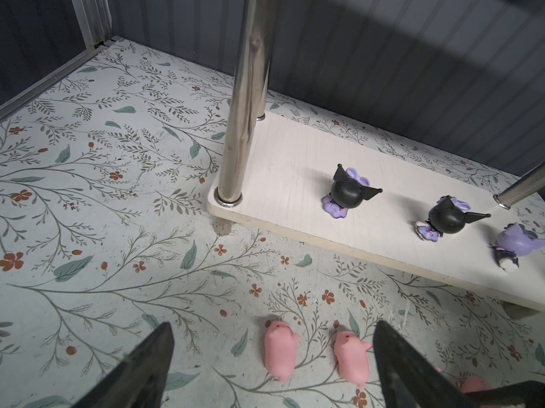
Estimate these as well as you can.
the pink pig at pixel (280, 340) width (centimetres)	3.0
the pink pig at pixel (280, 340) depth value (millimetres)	220
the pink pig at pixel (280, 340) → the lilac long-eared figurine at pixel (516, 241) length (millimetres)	330
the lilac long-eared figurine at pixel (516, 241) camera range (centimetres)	29.9
